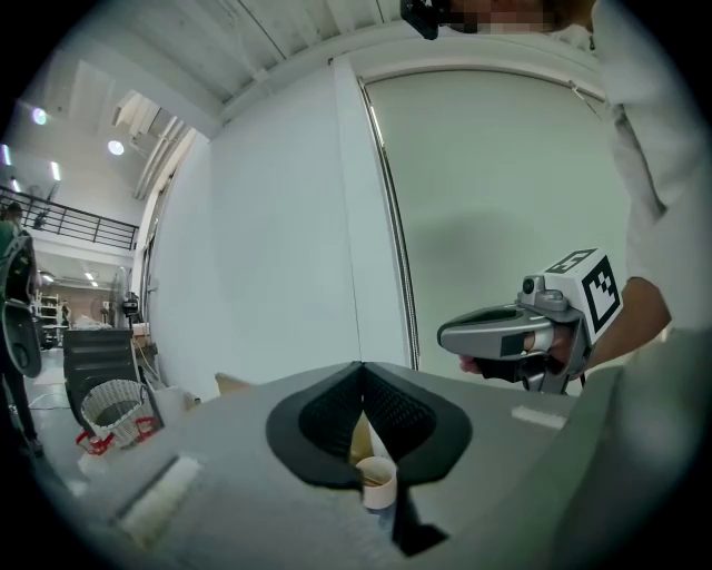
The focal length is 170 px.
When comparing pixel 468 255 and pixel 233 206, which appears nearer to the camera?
pixel 468 255

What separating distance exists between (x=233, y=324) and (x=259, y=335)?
15.6 centimetres

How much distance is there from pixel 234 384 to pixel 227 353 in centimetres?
12.8

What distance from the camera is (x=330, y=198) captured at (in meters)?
0.429

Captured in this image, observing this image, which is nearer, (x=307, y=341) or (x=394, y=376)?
(x=394, y=376)

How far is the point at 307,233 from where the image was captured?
44.5 centimetres

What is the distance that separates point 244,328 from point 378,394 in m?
0.580

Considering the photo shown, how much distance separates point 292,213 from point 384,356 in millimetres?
471

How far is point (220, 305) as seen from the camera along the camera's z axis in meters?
0.556

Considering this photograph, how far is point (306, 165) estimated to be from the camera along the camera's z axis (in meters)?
0.479

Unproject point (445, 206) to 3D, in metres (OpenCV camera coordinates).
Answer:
(0.310, -0.265, 0.520)

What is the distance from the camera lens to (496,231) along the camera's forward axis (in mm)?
467

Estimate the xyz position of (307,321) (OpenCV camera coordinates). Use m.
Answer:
(-0.128, 0.101, 0.417)

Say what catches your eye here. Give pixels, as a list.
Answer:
- cup [378,482]

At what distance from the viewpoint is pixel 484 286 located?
0.469 meters

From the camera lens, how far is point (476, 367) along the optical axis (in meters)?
0.152

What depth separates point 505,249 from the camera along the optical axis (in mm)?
455

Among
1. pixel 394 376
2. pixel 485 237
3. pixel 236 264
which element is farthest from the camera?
pixel 236 264
